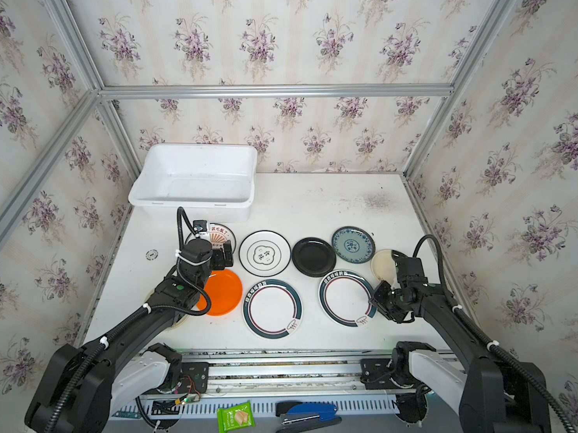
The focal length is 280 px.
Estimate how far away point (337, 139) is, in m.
1.185
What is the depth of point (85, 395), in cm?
39.1
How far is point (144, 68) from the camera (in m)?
0.981
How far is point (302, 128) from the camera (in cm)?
115.3
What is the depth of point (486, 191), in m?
0.879
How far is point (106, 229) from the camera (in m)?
1.032
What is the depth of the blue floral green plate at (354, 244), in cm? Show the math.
Actual size ~ 15.3 cm
Endpoints: (334, 233), (373, 256)
Size in pixels = sqrt((373 - 334)**2 + (256 - 233)**2) = 45 px
Distance = focal length * actual size / size in pixels = 280 * 15.3 / 45 = 95.2 cm
